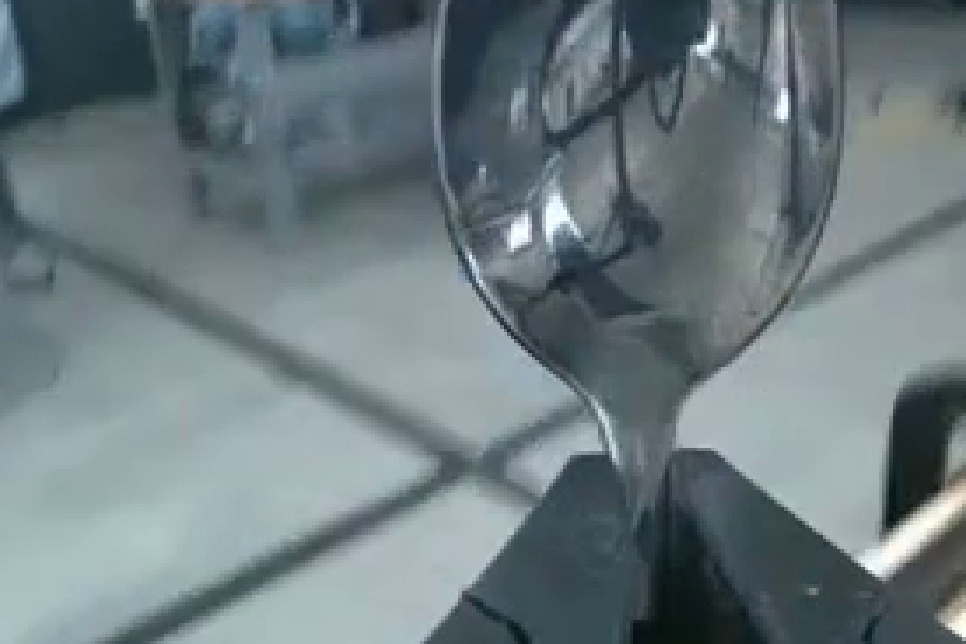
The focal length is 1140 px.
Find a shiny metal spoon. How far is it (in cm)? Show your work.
Position in the image: (638, 92)
Edges: (439, 119), (841, 119)
Size in pixels = 841 - 439 = 402 px
Actual size ≈ 3.9 cm
Distance from the camera = focal length * actual size / size in pixels = 1140 * 3.9 / 402 = 11.1 cm
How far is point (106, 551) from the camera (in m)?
2.152
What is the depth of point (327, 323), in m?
3.047
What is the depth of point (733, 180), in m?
0.108
